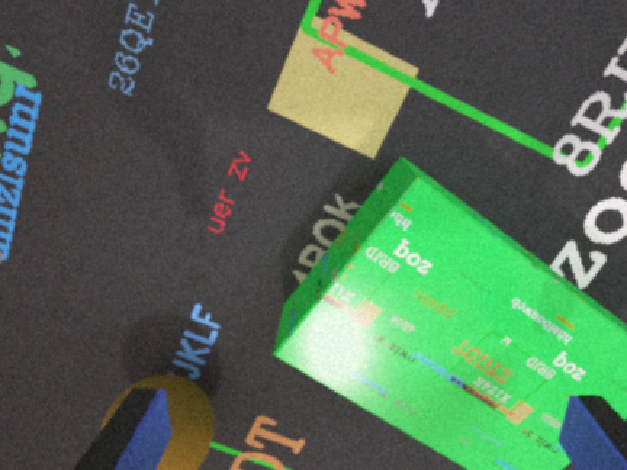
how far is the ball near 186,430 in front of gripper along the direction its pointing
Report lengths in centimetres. ~2.7 centimetres.
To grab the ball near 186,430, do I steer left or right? Left.
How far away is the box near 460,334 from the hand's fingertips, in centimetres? ~3.9 centimetres.
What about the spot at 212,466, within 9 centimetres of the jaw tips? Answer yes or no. No.
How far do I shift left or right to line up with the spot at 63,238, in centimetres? Left 10.7 centimetres.
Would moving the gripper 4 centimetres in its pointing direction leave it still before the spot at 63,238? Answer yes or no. Yes.
